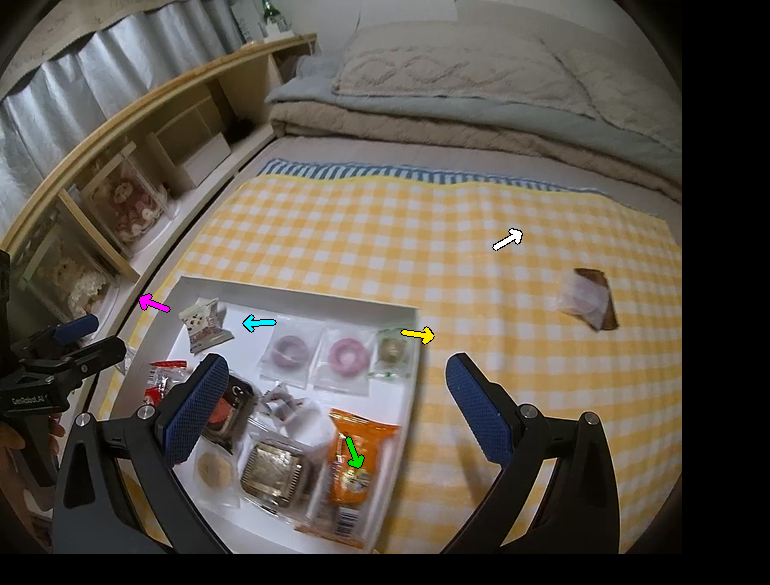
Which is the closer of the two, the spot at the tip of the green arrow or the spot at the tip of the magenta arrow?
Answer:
The spot at the tip of the green arrow.
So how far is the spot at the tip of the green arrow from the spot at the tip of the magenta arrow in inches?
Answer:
18.4 inches.
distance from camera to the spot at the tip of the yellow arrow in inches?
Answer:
10.4 inches.
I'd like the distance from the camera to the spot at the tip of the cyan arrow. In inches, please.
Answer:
12.4 inches.
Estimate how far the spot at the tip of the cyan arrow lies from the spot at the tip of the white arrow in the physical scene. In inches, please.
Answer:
15.2 inches.
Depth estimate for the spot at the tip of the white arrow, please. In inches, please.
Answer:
11.6 inches.
